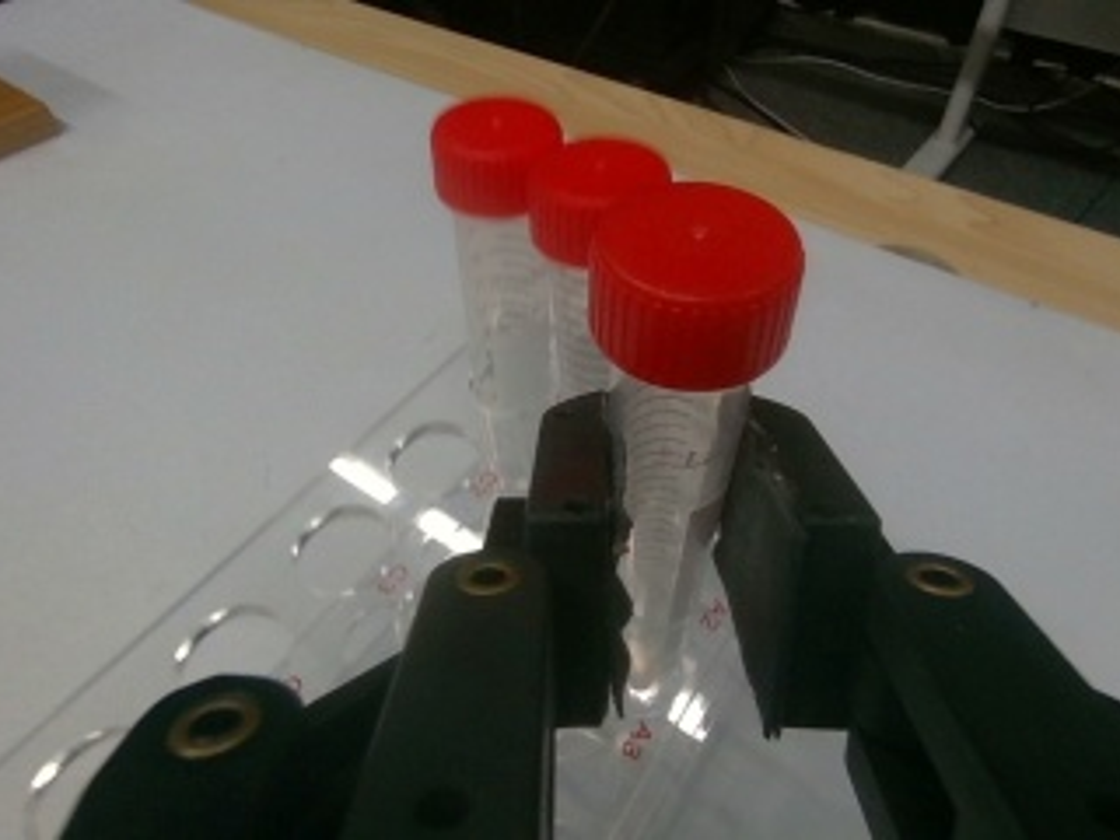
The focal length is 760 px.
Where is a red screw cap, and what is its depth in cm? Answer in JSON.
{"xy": [694, 250], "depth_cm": 6.0}
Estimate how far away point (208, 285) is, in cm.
29.1
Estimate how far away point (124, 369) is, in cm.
26.0
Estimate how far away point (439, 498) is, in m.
0.225
